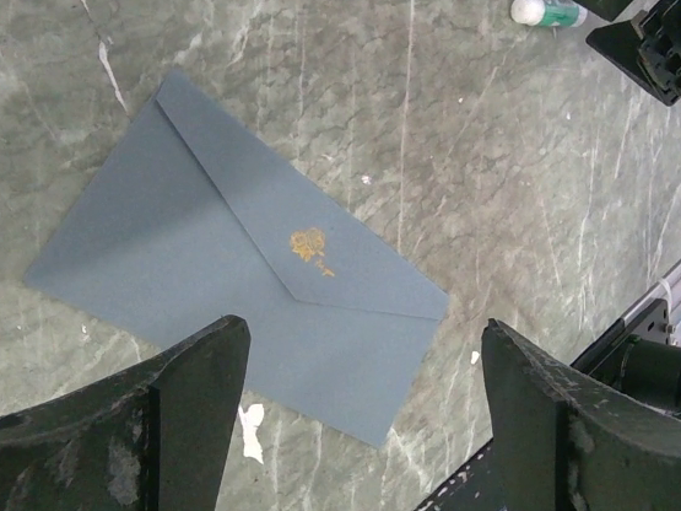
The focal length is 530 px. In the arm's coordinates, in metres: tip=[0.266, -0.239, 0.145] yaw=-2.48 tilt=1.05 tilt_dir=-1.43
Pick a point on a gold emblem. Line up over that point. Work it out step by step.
Gold emblem: pixel (308, 240)
Where the gripper would land: (188, 292)
Error right in the image ~ 0.064 m
Error up in the image ~ 0.026 m
Image right, in the arm's axes = (cos(yaw), sin(yaw)) = (cos(-2.48), sin(-2.48)) = (-0.789, -0.614)
Image up, in the arm's axes = (-sin(yaw), cos(yaw)) = (0.614, -0.789)
Move = error right * image right + error up * image up = 0.064 * (-0.789, -0.614) + 0.026 * (0.614, -0.789) = (-0.035, -0.060) m
New position = tip + move = (0.266, -0.239) + (-0.035, -0.060) = (0.231, -0.299) m
Length of the move = sqrt((-0.035)**2 + (-0.060)**2) = 0.069 m
Lined up before the move (within 0.02 m)? 0.069 >= 0.02, so no
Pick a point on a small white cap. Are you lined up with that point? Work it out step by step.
Small white cap: pixel (529, 6)
Where the gripper would land: (188, 292)
Error right in the image ~ 0.235 m
Error up in the image ~ 0.194 m
Image right, in the arm's axes = (cos(yaw), sin(yaw)) = (cos(-2.48), sin(-2.48)) = (-0.789, -0.614)
Image up, in the arm's axes = (-sin(yaw), cos(yaw)) = (0.614, -0.789)
Move = error right * image right + error up * image up = 0.235 * (-0.789, -0.614) + 0.194 * (0.614, -0.789) = (-0.066, -0.297) m
New position = tip + move = (0.266, -0.239) + (-0.066, -0.297) = (0.200, -0.536) m
Length of the move = sqrt((-0.066)**2 + (-0.297)**2) = 0.304 m
Lined up (within 0.02 m)? 0.304 >= 0.02, so no
